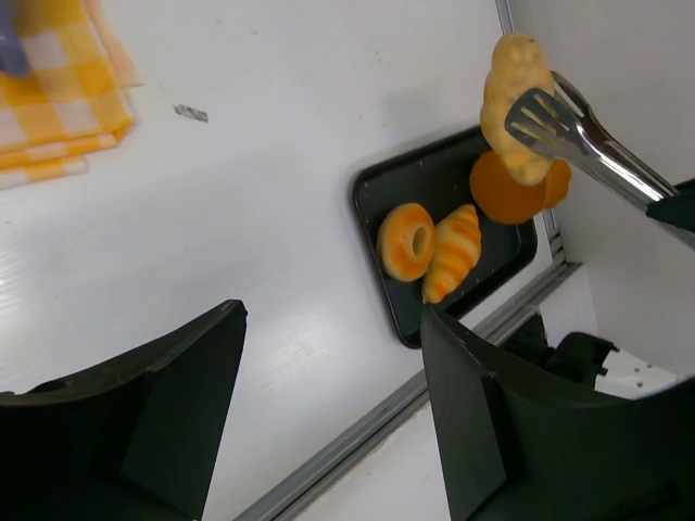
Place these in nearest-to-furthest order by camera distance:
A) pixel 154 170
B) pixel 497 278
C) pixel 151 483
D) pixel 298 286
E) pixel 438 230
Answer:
pixel 151 483 < pixel 154 170 < pixel 298 286 < pixel 438 230 < pixel 497 278

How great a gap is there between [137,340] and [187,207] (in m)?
0.128

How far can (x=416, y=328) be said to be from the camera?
1.889ft

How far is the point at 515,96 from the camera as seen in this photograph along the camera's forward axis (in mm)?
353

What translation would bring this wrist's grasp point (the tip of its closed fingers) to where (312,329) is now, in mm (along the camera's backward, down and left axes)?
(-331, 56, 34)

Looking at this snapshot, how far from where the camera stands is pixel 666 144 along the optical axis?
671 millimetres

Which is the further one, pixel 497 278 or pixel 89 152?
pixel 497 278

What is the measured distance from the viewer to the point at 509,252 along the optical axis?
0.705 meters

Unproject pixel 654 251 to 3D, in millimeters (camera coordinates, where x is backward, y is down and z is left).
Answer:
(-745, -23, -541)

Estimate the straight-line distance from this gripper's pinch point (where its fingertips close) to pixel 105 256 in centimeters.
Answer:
29.0

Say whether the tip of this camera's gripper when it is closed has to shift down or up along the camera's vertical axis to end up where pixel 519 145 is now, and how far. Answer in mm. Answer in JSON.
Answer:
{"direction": "up", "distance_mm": 121}

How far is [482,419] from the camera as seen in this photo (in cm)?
7.7

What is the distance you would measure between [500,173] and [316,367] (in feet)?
1.205

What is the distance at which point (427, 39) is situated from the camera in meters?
0.591

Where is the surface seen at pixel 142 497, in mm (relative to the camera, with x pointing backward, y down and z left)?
(-82, 45, 40)

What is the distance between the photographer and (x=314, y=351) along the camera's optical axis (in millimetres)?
483

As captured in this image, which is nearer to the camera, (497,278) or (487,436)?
(487,436)

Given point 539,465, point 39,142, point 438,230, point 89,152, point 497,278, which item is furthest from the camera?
point 497,278

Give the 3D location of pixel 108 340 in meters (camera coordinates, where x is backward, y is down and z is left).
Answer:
(-0.361, 0.065, 0.204)

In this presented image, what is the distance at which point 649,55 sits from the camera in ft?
2.111

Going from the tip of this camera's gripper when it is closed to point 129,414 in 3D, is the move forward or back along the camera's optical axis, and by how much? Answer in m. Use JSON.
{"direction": "back", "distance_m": 0.073}

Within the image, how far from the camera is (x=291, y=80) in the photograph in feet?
1.523

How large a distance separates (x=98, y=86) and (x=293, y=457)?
40.5 centimetres

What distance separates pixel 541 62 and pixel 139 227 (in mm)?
367

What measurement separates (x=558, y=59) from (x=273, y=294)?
66.0 cm

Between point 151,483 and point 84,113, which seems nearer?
point 151,483
